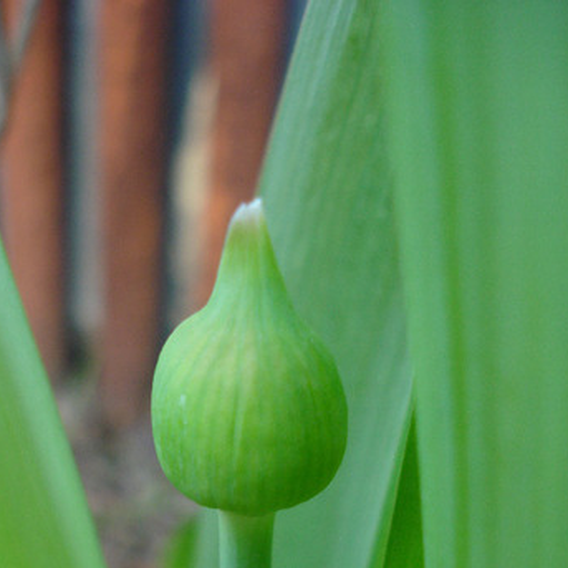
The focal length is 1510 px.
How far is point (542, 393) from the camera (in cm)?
20.1
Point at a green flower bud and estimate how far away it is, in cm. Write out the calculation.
Location: (249, 389)
Edges: (242, 207), (252, 515)
Size in the image = √((252 - 242)² + (515 - 207)²) = 308 px
Real size ≈ 4.4 cm
Depth = focal length × real size / size in the image = 1510 × 4.4 / 308 = 21.6 cm
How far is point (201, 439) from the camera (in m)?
0.215
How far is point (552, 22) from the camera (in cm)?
19.2
